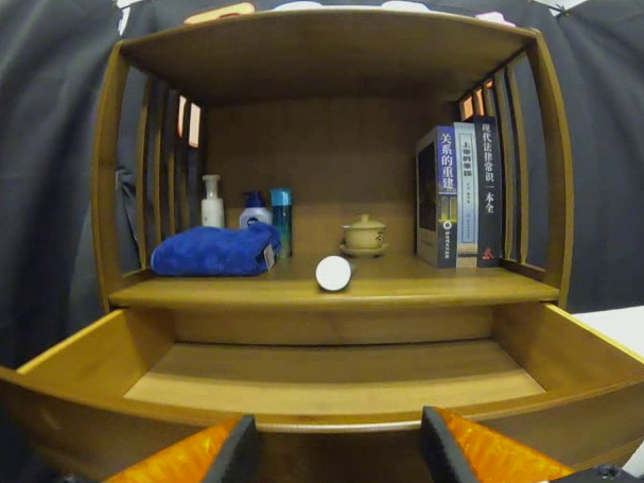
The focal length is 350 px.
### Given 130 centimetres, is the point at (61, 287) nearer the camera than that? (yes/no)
yes

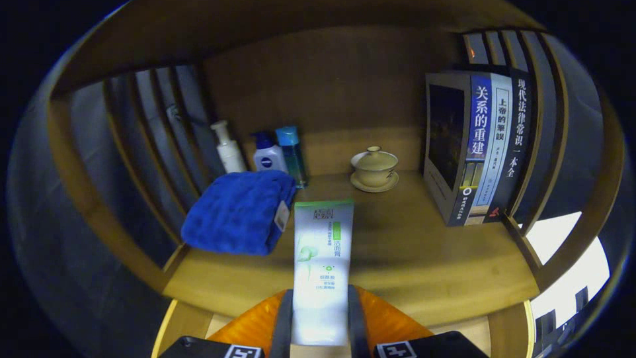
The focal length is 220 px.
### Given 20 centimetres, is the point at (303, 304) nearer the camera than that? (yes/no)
yes

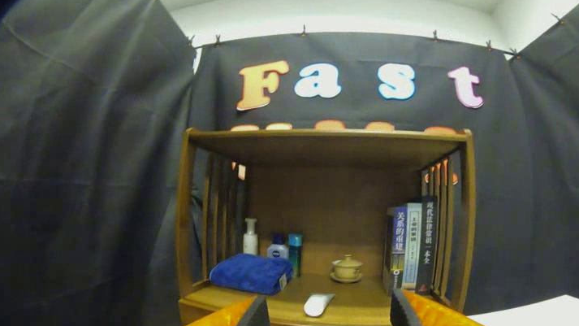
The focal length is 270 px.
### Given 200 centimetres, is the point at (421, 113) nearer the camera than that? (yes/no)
yes

